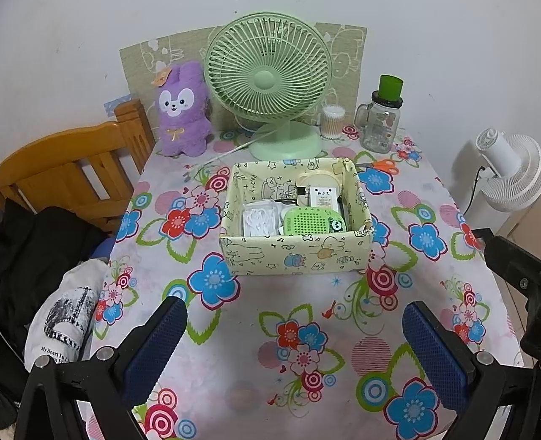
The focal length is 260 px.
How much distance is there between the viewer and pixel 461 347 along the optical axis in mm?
63

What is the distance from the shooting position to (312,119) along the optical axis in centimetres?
65.6

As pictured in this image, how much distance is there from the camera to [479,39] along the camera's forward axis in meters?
0.42

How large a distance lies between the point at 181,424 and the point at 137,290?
0.730 feet

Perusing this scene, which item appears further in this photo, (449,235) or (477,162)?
(477,162)

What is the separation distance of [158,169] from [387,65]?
0.63 m

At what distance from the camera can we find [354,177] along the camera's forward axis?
0.38 meters

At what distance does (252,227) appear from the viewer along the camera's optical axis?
1.268 ft

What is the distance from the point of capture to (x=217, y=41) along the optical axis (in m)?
0.34

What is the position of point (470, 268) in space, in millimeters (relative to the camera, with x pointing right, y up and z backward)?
(356, -88, -359)

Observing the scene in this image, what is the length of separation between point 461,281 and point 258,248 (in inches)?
13.61

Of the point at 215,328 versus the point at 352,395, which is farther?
the point at 215,328

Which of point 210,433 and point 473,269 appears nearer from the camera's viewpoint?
point 210,433

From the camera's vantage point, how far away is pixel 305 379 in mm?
286

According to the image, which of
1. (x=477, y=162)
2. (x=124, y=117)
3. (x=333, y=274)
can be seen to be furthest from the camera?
(x=477, y=162)

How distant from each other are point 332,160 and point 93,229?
0.91 meters

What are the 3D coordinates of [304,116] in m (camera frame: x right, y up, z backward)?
(0.087, 0.278, -0.654)

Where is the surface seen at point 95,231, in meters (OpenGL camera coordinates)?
(-0.681, -0.040, -0.839)

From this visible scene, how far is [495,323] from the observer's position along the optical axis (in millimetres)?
285

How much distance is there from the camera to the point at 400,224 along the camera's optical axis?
0.43m

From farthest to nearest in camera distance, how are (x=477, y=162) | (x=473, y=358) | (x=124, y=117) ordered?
(x=477, y=162)
(x=124, y=117)
(x=473, y=358)

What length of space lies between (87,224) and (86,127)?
41.6cm

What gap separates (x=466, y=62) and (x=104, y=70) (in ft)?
3.26
